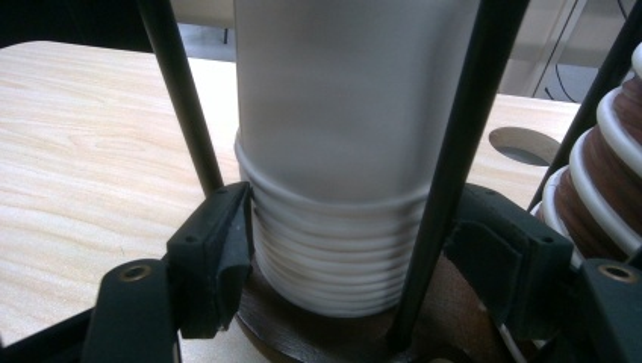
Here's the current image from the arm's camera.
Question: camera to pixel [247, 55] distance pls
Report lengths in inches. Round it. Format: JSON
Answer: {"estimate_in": 3}

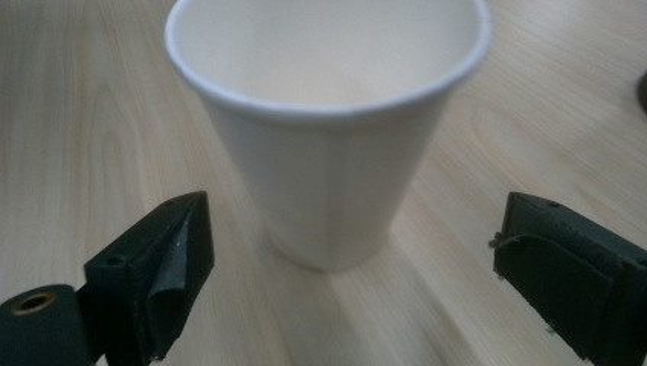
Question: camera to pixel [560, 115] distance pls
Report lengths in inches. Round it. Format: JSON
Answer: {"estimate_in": 7}

